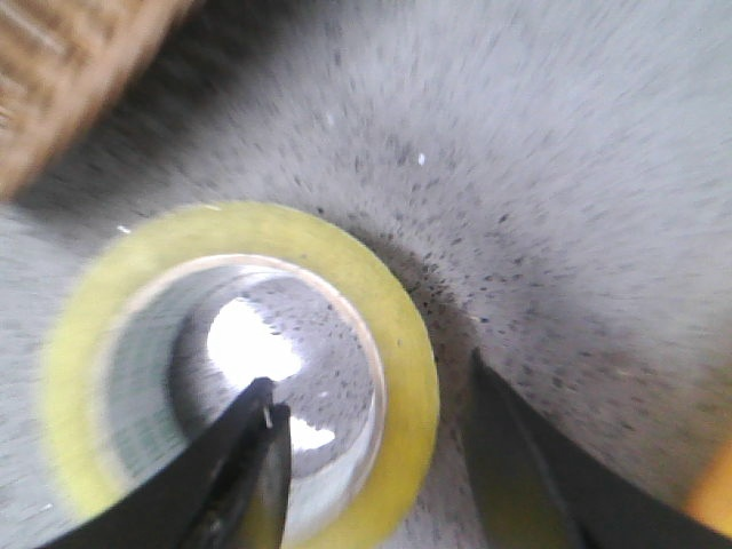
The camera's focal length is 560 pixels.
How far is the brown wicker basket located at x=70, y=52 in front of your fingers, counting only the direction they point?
5.5 cm.

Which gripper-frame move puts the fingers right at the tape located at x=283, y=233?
Left by 2.6 cm, up by 2.2 cm, forward by 5.4 cm.

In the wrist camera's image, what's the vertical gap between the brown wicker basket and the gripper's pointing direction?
Up by 7.0 cm.

